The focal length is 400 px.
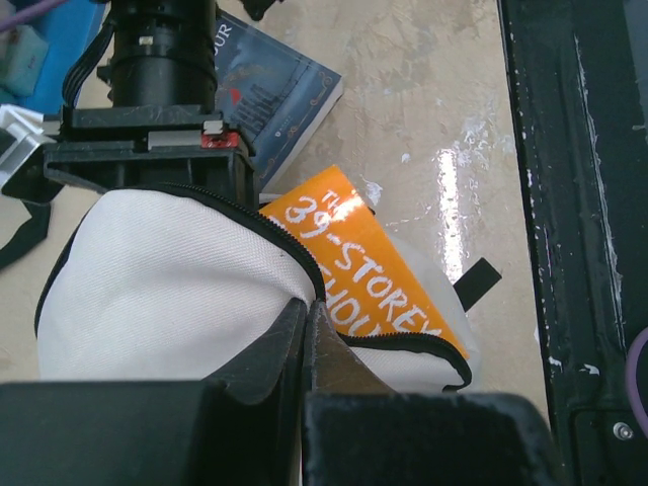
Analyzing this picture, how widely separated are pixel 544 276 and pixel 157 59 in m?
0.342

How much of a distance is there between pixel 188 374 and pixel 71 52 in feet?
1.516

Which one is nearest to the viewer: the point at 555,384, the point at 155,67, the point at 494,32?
the point at 155,67

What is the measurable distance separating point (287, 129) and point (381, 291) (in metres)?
0.243

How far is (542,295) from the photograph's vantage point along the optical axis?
1.140ft

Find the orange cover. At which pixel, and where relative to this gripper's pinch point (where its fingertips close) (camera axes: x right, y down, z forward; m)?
(365, 263), offset (0.026, -0.015, 0.060)

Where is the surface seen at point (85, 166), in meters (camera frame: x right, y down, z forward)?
(-0.126, -0.041, 0.201)

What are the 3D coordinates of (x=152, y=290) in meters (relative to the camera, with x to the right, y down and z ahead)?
(-0.069, 0.017, 0.152)

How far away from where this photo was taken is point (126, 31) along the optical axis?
0.698 ft

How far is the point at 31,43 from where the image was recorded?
0.423 m

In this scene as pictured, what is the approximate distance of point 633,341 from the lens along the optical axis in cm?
32.8

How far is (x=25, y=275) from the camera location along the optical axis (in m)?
0.397

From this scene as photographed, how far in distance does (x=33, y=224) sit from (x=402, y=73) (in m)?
0.415

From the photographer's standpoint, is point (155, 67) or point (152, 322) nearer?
point (152, 322)

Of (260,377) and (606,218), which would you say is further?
(606,218)

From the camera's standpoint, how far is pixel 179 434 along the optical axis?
0.103ft

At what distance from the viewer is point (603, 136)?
370 millimetres

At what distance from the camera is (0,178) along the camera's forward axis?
218 millimetres
